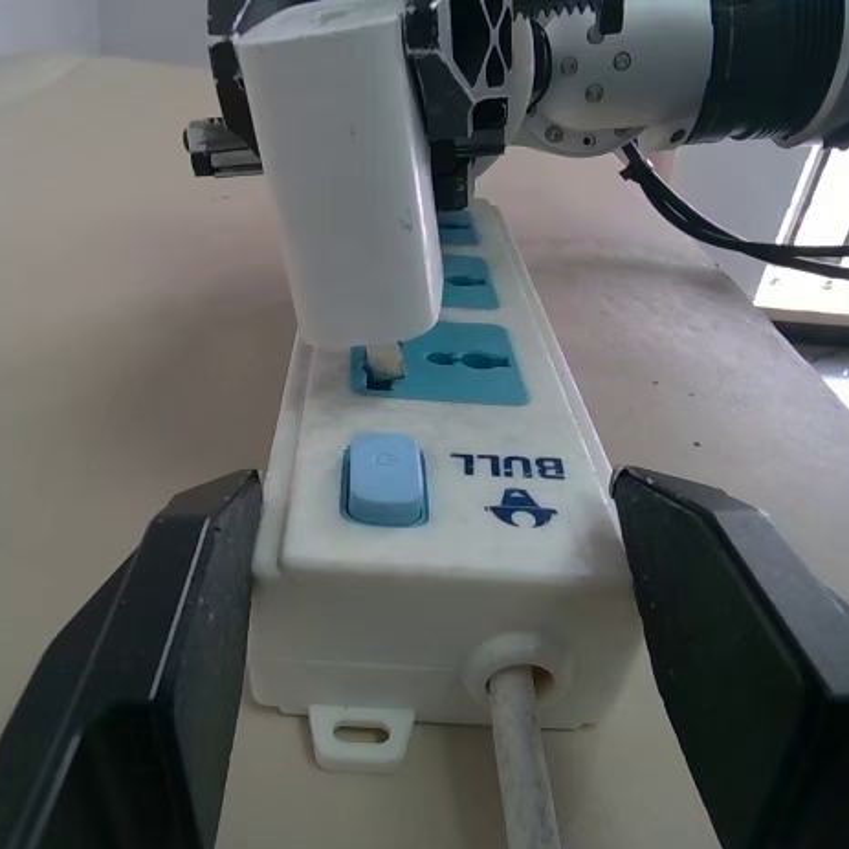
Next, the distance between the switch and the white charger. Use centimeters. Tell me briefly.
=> Roughly 4.4 cm in a straight line.
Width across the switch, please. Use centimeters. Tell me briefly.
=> Approximately 1.3 cm.
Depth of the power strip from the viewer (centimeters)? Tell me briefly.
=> Its depth is about 10.5 cm.
